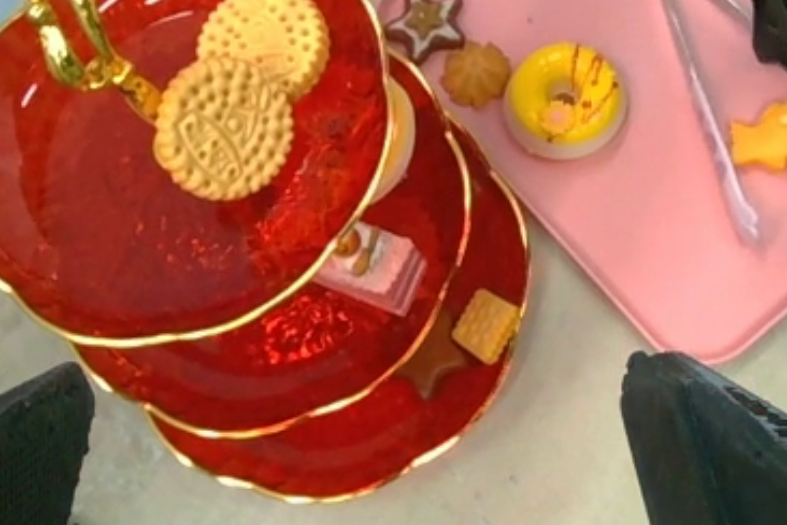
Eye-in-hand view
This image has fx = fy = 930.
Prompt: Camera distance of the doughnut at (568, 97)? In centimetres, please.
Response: 54.0 cm.

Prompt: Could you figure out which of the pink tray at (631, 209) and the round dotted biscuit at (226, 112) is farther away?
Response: The pink tray.

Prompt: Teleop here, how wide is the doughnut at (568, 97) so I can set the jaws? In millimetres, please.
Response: 66 mm.

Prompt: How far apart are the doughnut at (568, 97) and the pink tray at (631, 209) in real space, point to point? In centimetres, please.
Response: 7.5 cm.

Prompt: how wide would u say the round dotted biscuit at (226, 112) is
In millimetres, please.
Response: 46 mm.

